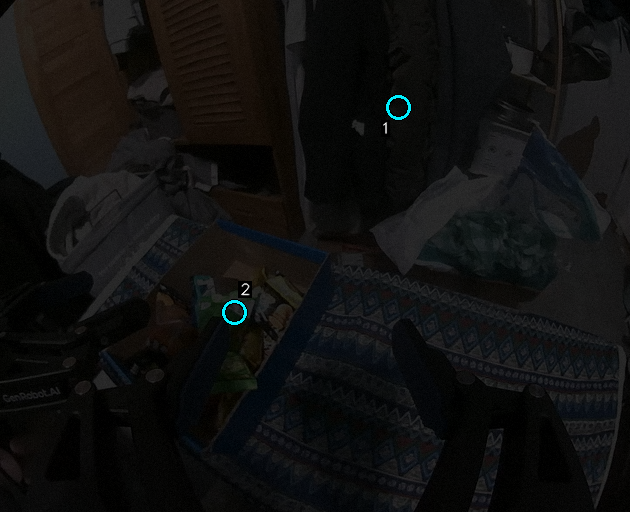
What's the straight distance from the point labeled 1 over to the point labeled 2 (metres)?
0.462 m

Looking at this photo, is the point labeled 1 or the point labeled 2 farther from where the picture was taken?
the point labeled 1

